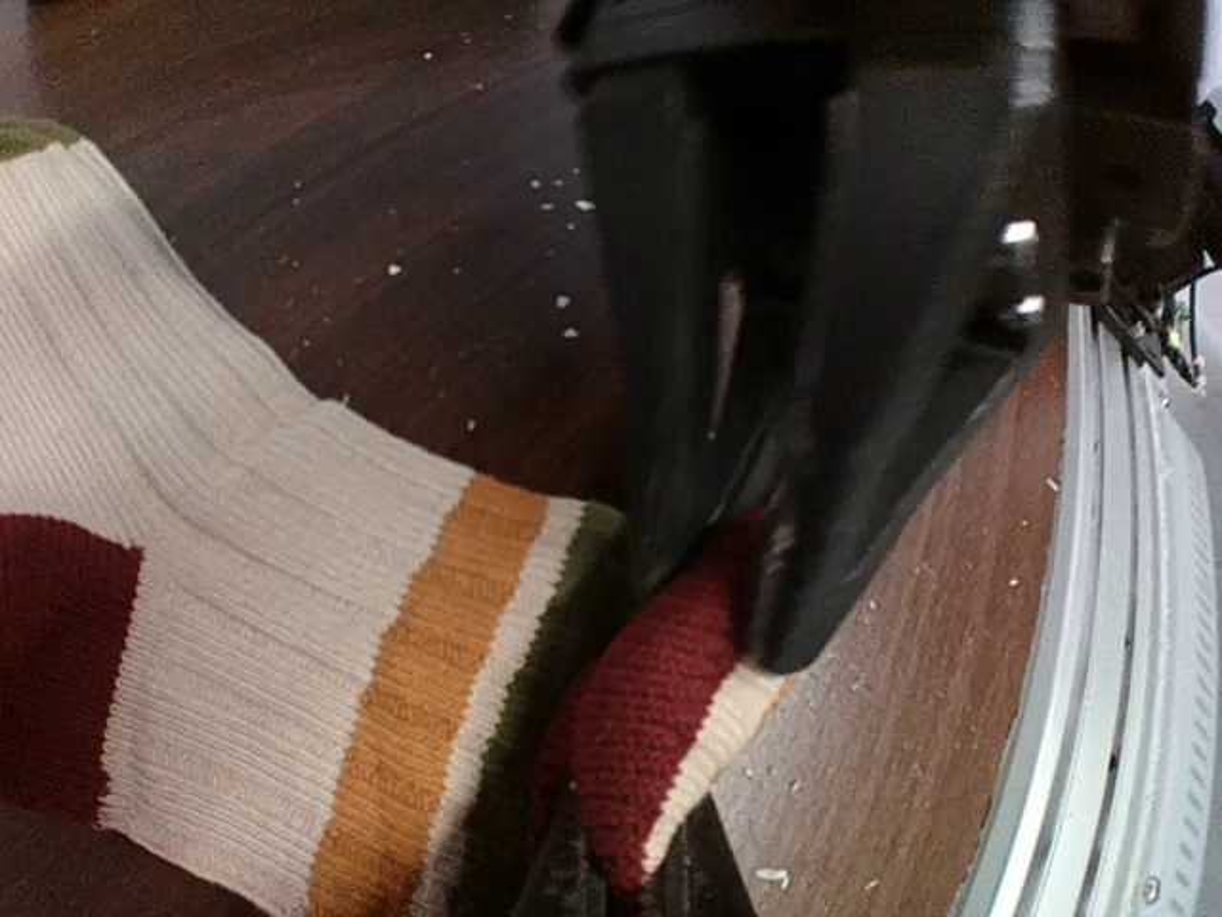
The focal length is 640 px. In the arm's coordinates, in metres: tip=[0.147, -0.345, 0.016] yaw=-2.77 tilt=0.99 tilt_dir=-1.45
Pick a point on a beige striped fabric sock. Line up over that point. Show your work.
Beige striped fabric sock: at (294, 639)
Going straight down, the gripper lands at: (634, 804)
Error right in the picture ~ -0.057 m
Error up in the picture ~ 0.022 m
Picture right, in the arm's axes = (cos(yaw), sin(yaw)) = (cos(-2.77), sin(-2.77)) = (-0.932, -0.363)
Picture up, in the arm's axes = (-sin(yaw), cos(yaw)) = (0.363, -0.932)
Move = error right * picture right + error up * picture up = -0.057 * (-0.932, -0.363) + 0.022 * (0.363, -0.932) = (0.061, 0.000) m
New position = tip + move = (0.147, -0.345) + (0.061, 0.000) = (0.208, -0.345) m
Distance to move = sqrt(0.061**2 + 0.000**2) = 0.061 m
Lined up to begin with (within 0.02 m)? 0.061 >= 0.02, so no
